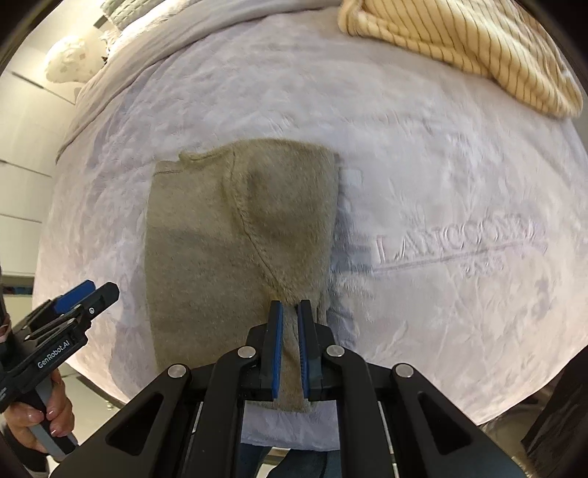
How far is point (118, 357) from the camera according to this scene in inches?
9.86

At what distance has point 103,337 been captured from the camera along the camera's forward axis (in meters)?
0.265

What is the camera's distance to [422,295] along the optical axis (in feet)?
0.544

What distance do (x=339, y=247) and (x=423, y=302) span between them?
0.089m

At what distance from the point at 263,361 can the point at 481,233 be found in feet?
0.691

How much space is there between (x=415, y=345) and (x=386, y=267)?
0.244 feet

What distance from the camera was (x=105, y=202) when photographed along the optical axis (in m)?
0.289

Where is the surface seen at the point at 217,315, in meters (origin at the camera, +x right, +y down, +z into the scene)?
(-0.064, 0.058, 0.193)

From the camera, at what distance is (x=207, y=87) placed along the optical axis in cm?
26.4

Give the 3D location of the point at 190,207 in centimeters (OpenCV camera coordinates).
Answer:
(-10.6, -4.7, 22.7)

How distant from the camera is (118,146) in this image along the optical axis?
1.005ft

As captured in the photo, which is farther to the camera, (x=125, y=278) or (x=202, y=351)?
(x=125, y=278)

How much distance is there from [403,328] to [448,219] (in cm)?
10.3

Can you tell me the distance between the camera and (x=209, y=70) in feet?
0.891

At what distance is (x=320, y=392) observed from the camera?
0.064 m

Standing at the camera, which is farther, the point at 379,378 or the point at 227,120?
the point at 227,120

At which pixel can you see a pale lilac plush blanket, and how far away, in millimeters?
[441,183], 168 millimeters
